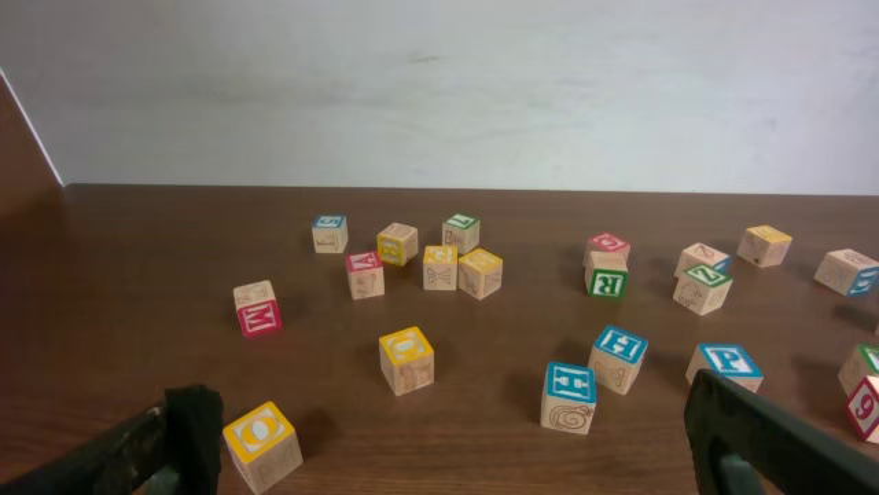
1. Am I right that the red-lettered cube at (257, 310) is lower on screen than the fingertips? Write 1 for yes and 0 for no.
0.
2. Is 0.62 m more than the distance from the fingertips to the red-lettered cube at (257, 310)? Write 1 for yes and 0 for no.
1
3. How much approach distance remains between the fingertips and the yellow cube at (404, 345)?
The yellow cube at (404, 345): 0.178 m.
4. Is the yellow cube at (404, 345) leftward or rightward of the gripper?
The yellow cube at (404, 345)? left.
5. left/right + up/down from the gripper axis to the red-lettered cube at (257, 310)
It's 0.145 m to the left and 0.128 m down in the gripper's frame.
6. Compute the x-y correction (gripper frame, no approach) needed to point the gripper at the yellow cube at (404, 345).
The in-plane displacement from the gripper axis to the yellow cube at (404, 345) amounts to 0.024 m to the left and 0.125 m down.
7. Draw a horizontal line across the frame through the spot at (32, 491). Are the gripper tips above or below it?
The gripper tips appear above the spot at (32, 491) in the frame.
